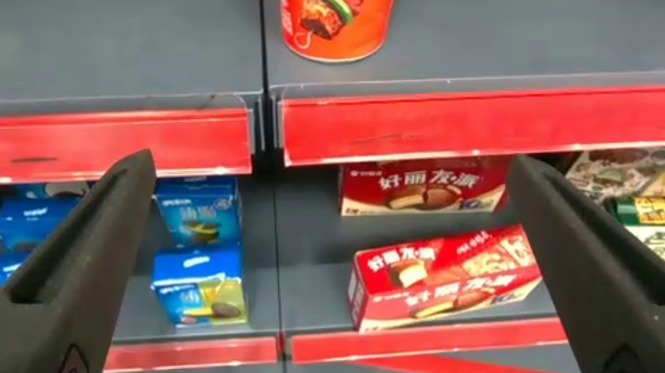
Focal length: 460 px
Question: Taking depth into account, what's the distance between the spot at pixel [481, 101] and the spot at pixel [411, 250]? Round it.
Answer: About 0.28 metres.

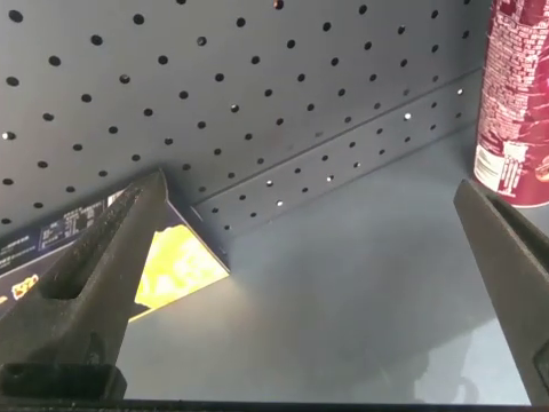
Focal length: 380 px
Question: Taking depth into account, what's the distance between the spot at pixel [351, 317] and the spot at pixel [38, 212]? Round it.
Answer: About 0.22 metres.

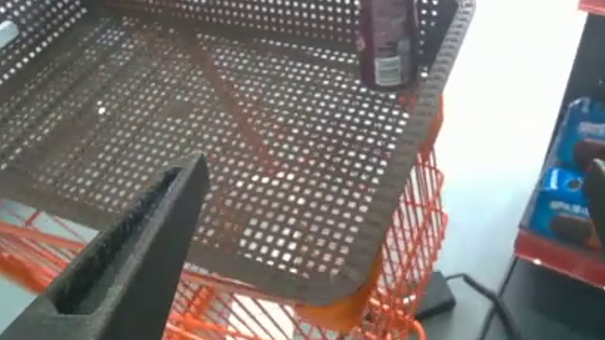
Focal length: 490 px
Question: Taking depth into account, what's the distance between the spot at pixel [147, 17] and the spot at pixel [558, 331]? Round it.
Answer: About 0.89 metres.

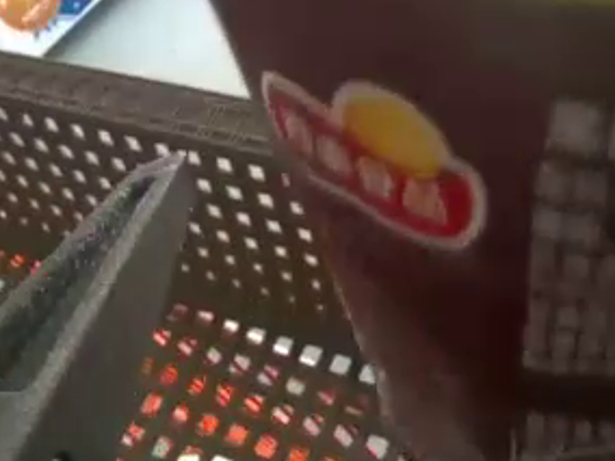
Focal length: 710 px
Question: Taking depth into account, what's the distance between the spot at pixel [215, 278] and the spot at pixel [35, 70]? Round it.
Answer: About 0.09 metres.

